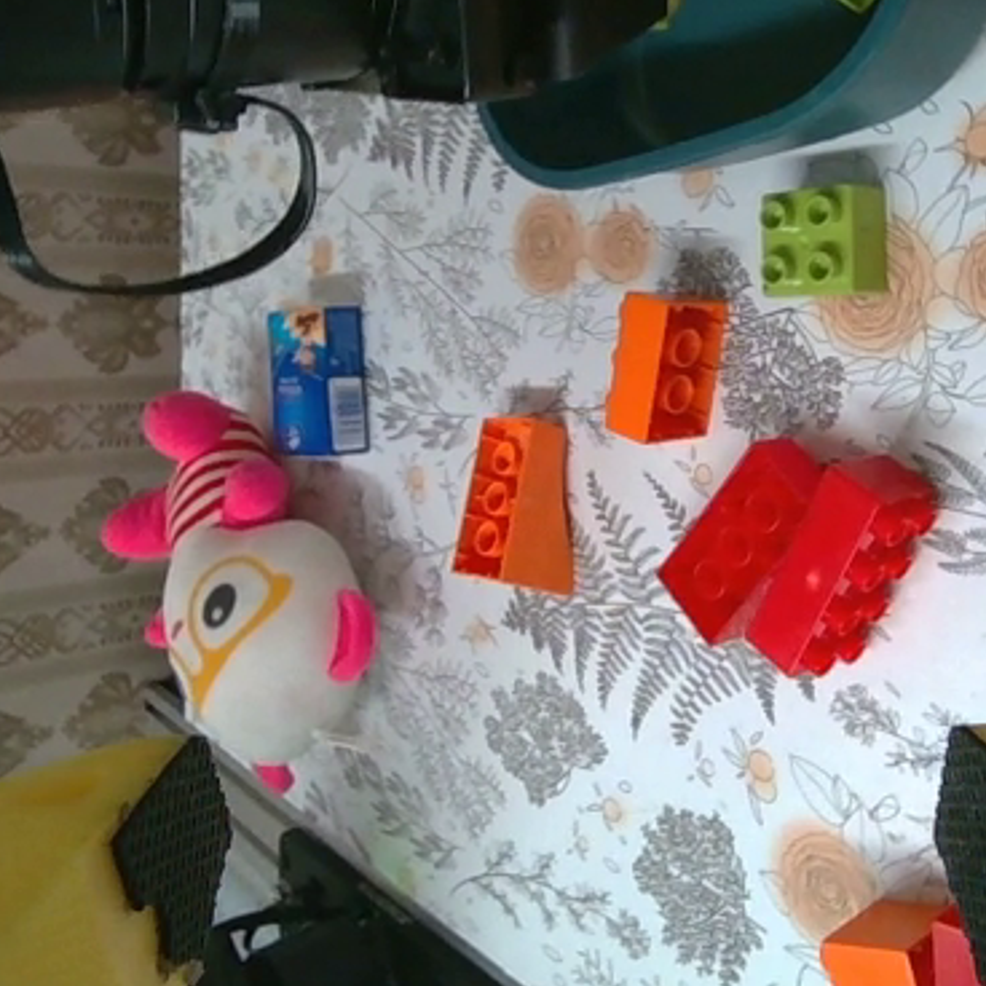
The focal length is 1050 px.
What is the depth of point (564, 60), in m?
0.238
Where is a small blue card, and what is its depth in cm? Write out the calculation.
Position in the image: (317, 376)
Edge pixels: (314, 309), (321, 457)
Apparent size = √((321 − 314)² + (457 − 309)²) = 148 px
Physical size ≈ 7.1 cm
Depth = focal length × physical size ÷ apparent size = 1050 × 7.1 ÷ 148 = 50.4 cm
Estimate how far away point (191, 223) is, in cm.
66.2
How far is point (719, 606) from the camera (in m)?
0.333
